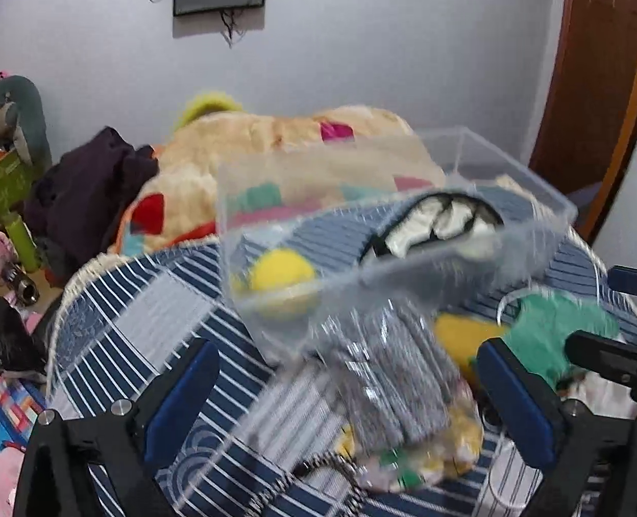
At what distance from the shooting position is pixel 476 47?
1.347 meters

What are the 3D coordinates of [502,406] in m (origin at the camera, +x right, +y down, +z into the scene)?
(0.059, 0.049, 0.081)

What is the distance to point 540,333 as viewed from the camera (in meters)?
0.144

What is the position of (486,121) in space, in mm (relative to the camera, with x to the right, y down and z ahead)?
(1087, -910, 1703)

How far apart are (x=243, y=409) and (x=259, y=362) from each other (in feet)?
0.114

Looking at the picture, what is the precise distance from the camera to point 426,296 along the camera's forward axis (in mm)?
195

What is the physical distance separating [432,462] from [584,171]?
219.9 cm

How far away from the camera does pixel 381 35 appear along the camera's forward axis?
4.086 ft

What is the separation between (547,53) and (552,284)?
2333mm

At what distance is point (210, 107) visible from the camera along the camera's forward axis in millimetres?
1291

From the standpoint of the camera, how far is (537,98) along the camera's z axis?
165.0 cm

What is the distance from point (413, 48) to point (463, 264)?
1631mm

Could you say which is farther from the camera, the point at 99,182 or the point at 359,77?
the point at 359,77

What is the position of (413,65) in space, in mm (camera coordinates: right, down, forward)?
(482, -1030, 1379)

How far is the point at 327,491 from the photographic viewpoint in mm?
138

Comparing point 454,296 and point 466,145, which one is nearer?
point 454,296

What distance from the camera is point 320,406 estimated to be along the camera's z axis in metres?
0.176

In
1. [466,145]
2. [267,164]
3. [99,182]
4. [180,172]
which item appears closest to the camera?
[267,164]

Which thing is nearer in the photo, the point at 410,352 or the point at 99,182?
the point at 410,352

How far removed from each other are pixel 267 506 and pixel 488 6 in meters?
2.147

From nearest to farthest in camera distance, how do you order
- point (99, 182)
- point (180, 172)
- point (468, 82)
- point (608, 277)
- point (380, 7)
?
point (608, 277), point (99, 182), point (180, 172), point (380, 7), point (468, 82)

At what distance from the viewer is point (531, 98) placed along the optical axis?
164.1cm

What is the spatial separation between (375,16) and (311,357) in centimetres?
159.8
